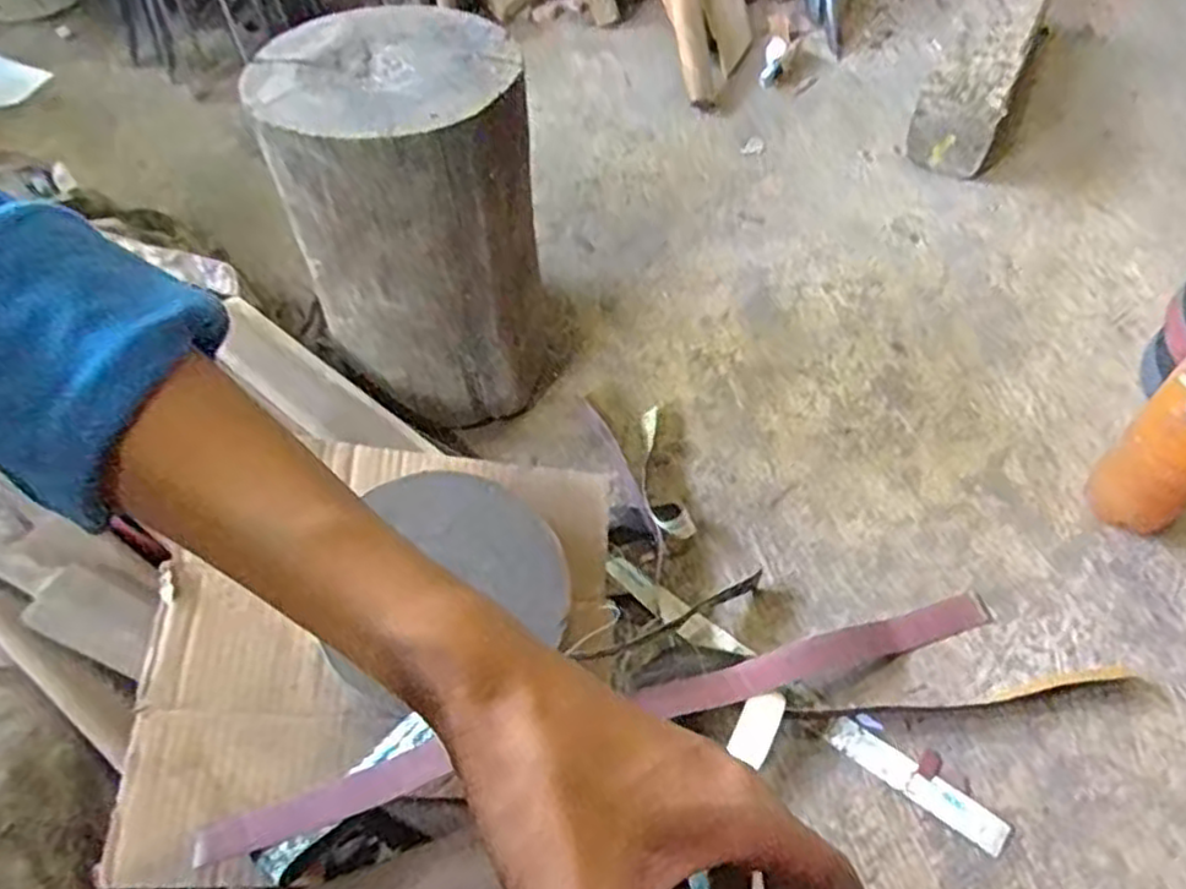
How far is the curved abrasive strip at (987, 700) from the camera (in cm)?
68.9
